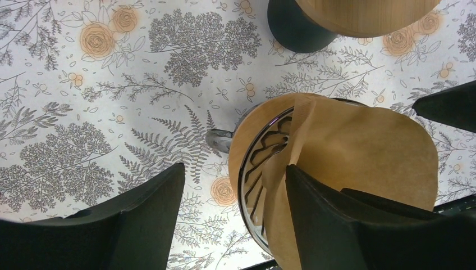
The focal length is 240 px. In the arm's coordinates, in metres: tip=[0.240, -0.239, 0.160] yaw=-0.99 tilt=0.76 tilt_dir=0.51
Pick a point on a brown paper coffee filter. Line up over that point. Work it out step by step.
Brown paper coffee filter: pixel (364, 149)
Where the gripper would land: (232, 153)
Offset right in the image ≈ 0.077 m
Offset up in the image ≈ 0.013 m
Image right, in the arm's axes = (cos(yaw), sin(yaw)) = (cos(-0.99), sin(-0.99)) = (0.549, -0.836)
Image up, in the arm's axes = (-sin(yaw), cos(yaw)) = (0.836, 0.549)
Move = offset right × image right + offset up × image up = 0.077 × (0.549, -0.836) + 0.013 × (0.836, 0.549) = (0.053, -0.057) m
New position = tip + move = (0.240, -0.239) + (0.053, -0.057) = (0.293, -0.296) m
Length of the move = √(0.053² + (-0.057)²) = 0.078 m
Lined up to begin with (within 0.02 m)? 0.078 ≥ 0.02, so no
